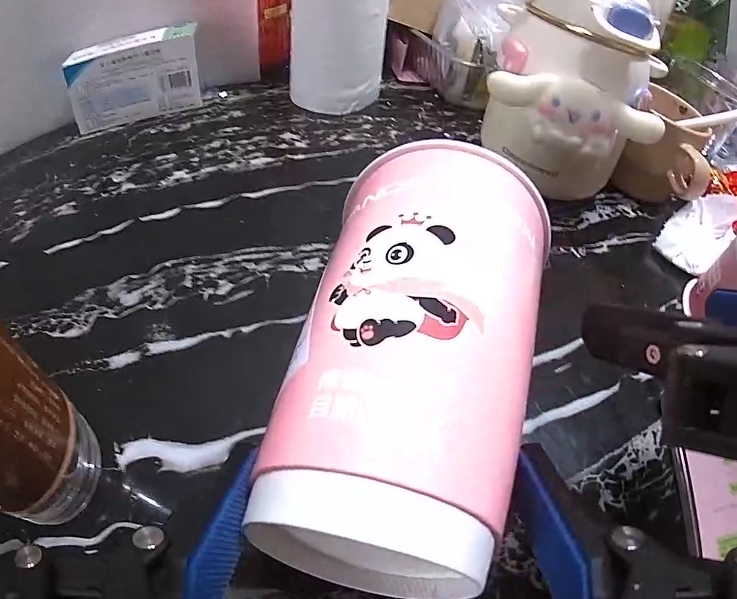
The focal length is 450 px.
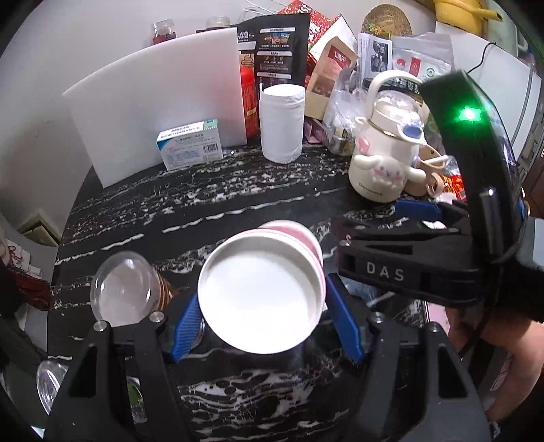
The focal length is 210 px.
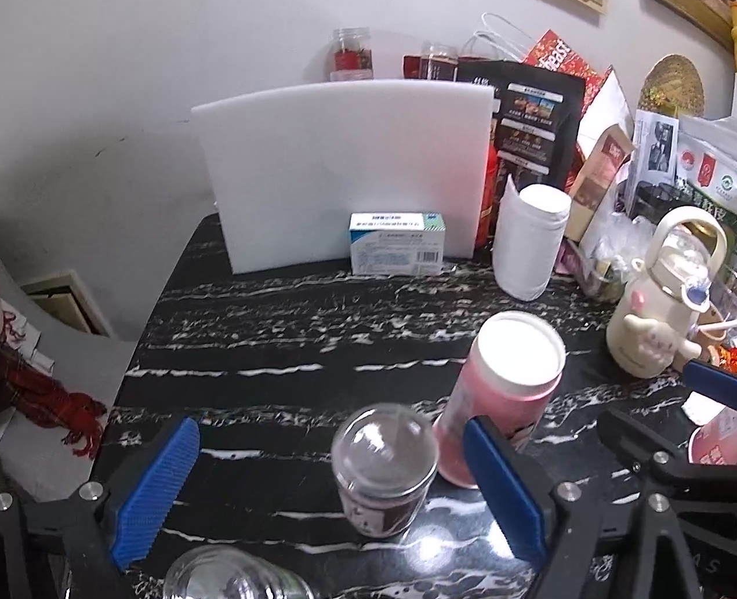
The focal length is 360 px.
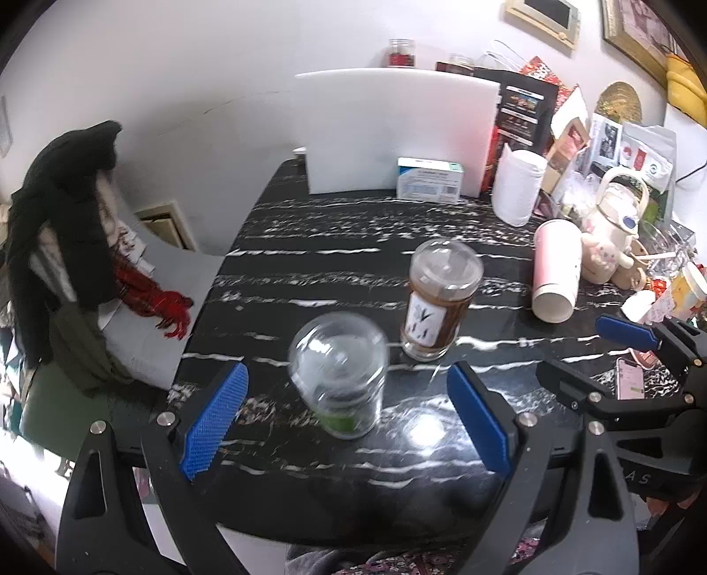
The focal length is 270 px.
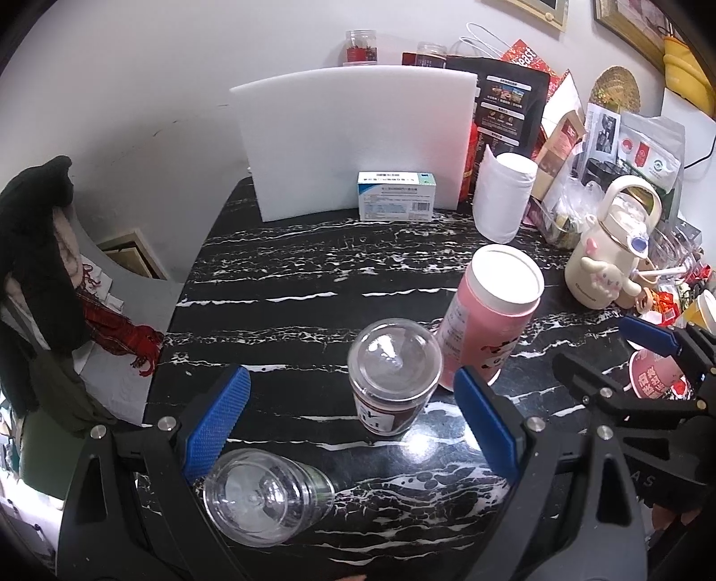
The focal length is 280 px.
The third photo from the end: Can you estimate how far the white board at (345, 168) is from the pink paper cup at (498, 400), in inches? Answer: 13.3 inches
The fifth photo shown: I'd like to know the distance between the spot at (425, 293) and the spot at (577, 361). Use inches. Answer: 9.2 inches
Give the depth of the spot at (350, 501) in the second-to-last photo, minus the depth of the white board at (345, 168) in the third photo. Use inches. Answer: -9.5 inches
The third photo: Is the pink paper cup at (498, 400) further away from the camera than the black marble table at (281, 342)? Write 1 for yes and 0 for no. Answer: 0
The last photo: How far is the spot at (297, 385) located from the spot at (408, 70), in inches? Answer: 16.7 inches
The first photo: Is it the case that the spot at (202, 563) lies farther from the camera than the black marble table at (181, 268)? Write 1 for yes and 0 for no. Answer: 0
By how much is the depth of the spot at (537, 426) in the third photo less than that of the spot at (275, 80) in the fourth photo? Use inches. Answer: 9.2 inches
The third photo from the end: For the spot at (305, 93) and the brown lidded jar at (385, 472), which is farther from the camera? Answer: The spot at (305, 93)
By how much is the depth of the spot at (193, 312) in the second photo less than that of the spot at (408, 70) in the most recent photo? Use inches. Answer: 7.5 inches
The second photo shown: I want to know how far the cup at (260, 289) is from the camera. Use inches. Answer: 4.0 inches
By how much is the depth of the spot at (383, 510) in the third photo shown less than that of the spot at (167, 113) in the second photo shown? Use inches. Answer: 6.5 inches
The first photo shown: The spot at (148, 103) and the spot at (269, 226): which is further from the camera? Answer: The spot at (148, 103)
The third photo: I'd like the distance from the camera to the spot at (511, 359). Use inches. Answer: 8.1 inches
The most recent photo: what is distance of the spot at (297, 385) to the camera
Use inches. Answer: 11.1 inches
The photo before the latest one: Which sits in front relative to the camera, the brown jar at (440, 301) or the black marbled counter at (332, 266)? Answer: The brown jar
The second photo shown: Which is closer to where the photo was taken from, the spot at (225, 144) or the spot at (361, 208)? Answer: The spot at (361, 208)
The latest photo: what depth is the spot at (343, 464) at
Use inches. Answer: 8.8 inches
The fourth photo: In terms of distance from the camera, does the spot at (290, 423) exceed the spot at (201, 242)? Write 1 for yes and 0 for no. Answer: 0
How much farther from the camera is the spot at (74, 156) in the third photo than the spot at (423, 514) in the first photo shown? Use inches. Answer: 18.1 inches
